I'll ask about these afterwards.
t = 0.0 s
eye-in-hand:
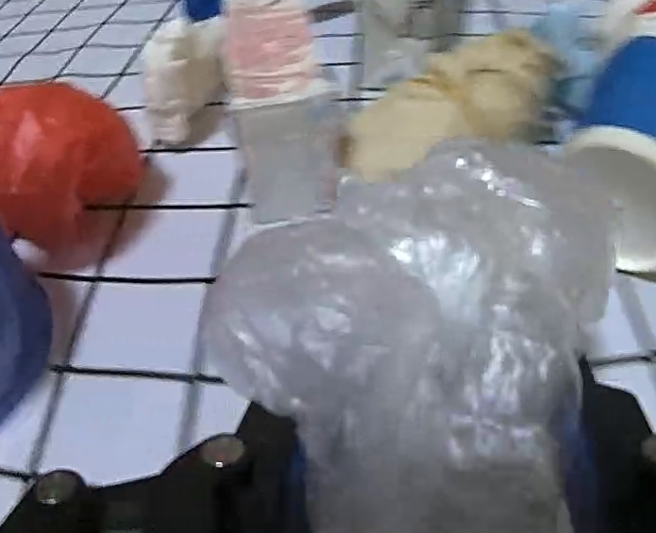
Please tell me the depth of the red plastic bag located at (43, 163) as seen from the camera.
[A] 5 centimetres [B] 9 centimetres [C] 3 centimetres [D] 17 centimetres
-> [D]
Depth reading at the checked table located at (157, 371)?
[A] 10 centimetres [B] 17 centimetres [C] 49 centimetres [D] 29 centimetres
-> [B]
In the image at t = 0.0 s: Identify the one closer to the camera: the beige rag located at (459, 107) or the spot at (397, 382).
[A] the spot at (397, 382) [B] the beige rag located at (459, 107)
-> [A]
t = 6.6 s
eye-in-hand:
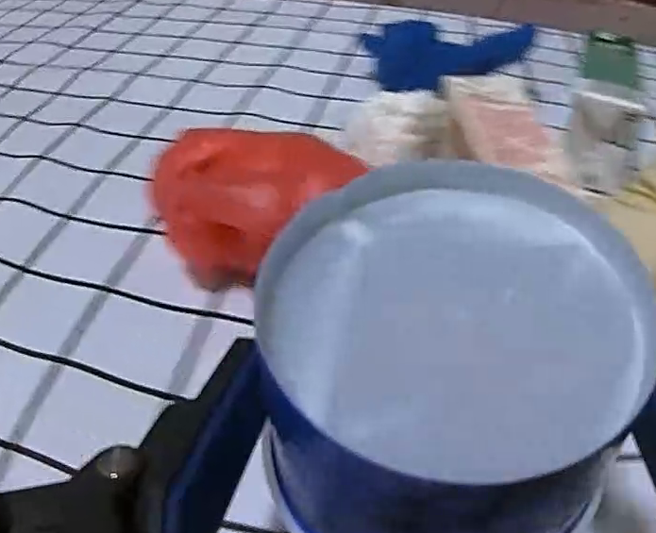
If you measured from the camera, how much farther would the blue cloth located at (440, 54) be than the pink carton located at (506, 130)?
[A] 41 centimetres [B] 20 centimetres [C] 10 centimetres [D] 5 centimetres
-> [C]
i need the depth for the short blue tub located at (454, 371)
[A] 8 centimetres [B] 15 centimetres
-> [A]
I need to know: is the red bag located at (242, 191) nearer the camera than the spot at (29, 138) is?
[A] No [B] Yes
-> [B]
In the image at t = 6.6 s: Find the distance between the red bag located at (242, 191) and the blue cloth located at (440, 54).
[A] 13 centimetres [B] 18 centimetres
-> [B]
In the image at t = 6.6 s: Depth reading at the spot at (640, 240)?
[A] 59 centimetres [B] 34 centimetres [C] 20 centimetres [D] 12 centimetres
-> [C]
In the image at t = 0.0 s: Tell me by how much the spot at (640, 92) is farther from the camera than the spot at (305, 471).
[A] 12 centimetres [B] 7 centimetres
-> [B]
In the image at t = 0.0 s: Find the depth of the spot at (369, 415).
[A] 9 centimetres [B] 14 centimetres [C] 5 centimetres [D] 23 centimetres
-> [A]
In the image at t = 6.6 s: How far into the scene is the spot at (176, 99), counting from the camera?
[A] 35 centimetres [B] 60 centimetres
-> [A]
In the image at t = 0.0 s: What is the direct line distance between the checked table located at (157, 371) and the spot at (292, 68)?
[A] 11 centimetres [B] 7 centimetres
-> [A]
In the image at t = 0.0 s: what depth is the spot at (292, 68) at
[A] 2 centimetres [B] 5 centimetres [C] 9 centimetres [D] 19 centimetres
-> [D]
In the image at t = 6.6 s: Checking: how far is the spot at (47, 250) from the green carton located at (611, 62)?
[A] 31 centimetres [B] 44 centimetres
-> [A]
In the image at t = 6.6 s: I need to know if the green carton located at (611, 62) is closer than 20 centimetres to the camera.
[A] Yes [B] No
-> [B]
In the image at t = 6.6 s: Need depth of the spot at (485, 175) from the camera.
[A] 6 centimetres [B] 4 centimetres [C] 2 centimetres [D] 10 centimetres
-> [D]
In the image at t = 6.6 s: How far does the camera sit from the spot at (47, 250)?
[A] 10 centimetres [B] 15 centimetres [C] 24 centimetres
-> [C]
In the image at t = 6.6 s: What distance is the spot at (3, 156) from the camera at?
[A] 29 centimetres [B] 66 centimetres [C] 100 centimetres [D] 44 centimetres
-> [A]
